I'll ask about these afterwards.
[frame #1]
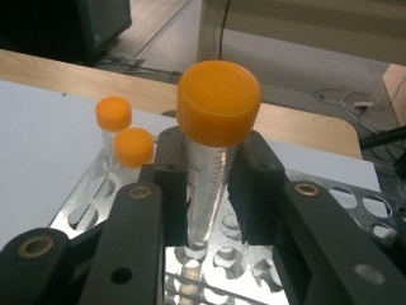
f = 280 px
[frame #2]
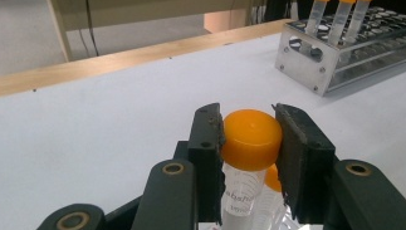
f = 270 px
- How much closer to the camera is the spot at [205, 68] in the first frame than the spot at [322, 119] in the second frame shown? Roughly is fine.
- 11 in
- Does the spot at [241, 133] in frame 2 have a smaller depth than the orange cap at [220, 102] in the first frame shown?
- no
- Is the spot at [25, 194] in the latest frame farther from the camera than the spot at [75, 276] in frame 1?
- yes
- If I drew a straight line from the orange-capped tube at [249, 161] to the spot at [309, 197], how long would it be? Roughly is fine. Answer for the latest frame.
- 1 in
